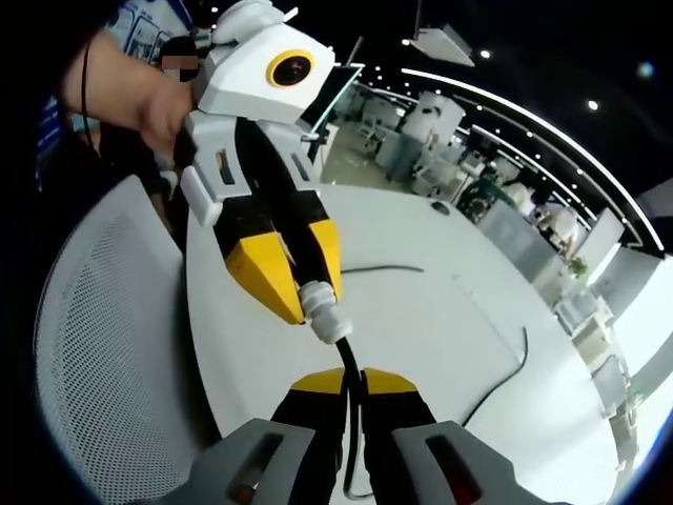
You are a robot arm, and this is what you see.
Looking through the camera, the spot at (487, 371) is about 33.8 centimeters away.
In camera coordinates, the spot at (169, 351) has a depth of 19.4 centimeters.
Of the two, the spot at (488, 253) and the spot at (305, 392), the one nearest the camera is the spot at (305, 392).
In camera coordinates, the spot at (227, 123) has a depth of 9.7 centimeters.
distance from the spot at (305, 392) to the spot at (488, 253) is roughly 97.3 centimeters
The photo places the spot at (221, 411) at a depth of 17.2 centimeters.
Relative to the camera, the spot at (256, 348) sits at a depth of 24.7 centimeters.
